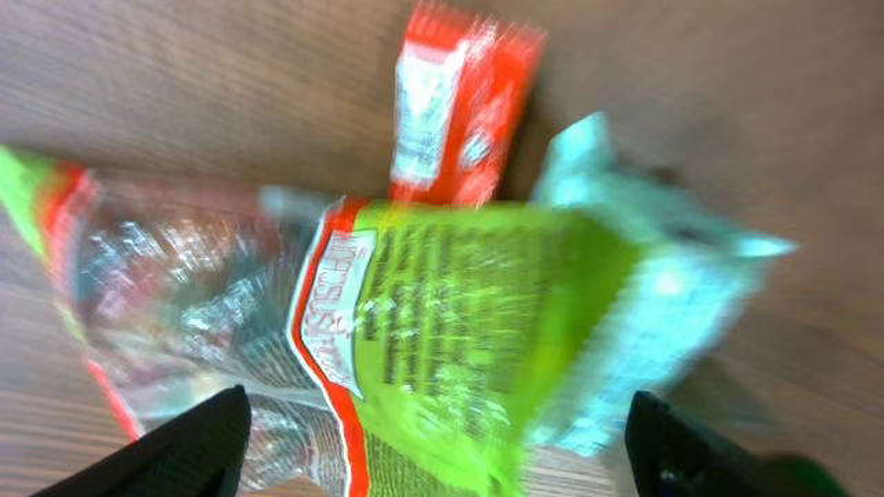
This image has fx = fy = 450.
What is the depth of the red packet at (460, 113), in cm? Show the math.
Actual size: about 3.6 cm
Endpoints: (397, 97), (515, 127)
Size in pixels = sqrt((515 - 397)^2 + (127 - 97)^2) = 122 px
Depth = focal length * actual size / size in pixels = 450 * 3.6 / 122 = 13.3 cm
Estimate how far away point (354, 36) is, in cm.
12.3
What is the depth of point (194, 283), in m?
0.12
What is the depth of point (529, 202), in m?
0.15
